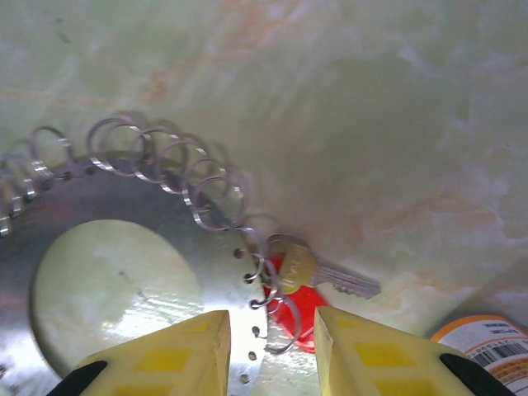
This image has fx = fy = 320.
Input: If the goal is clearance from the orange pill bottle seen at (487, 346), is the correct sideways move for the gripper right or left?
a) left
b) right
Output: a
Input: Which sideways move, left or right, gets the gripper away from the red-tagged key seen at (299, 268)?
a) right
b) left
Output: b
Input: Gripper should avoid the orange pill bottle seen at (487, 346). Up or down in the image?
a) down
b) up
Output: b
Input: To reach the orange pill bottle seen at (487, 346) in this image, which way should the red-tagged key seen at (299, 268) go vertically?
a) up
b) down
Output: b
